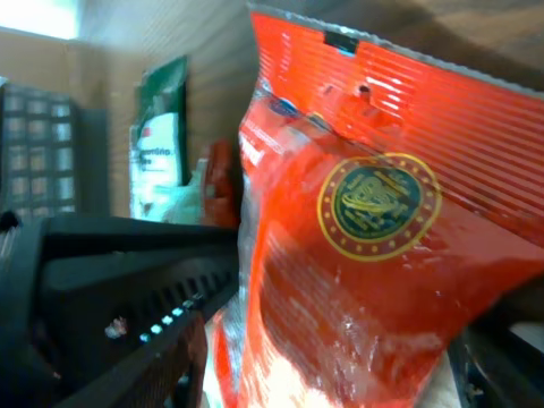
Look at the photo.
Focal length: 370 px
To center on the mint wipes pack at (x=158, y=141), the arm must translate left.
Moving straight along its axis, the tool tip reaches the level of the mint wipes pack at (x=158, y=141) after 7.0 inches.
